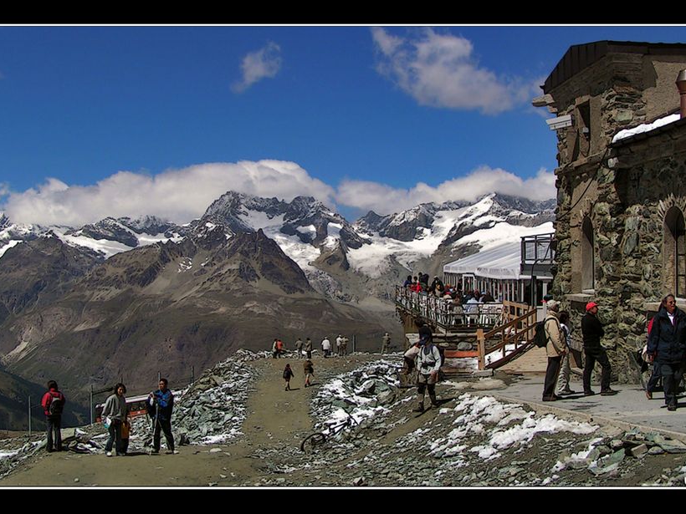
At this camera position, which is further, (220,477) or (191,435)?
(191,435)

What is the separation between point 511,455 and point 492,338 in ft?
52.0

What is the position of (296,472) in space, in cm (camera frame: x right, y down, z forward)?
(-91, 422, 1468)

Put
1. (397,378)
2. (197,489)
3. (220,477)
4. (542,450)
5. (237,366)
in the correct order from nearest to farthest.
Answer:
(197,489), (542,450), (220,477), (397,378), (237,366)

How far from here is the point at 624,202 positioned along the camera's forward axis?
1646 cm

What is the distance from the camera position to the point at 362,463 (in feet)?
45.1

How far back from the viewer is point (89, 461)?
1543 cm

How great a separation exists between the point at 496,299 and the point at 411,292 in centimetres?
592

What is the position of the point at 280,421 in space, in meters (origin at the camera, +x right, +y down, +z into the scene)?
(-2.15, 5.68, 25.91)

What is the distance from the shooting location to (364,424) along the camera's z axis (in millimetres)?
18090

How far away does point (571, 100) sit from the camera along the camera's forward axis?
62.3 ft

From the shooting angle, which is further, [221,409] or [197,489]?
[221,409]

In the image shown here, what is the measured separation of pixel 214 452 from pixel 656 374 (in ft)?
35.3

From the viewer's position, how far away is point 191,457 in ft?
55.2

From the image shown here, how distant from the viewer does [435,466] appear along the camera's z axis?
11.9 meters

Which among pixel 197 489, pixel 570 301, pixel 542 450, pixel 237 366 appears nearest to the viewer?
pixel 197 489

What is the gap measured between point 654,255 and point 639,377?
102 inches

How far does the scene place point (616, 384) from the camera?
1622cm

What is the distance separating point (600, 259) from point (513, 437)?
7067 millimetres

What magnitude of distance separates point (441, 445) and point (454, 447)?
0.56 meters

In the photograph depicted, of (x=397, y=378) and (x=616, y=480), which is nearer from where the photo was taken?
(x=616, y=480)

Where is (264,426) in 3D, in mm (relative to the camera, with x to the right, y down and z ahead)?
(-2634, 5721, 25317)

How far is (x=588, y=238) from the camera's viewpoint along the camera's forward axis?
19.1 m
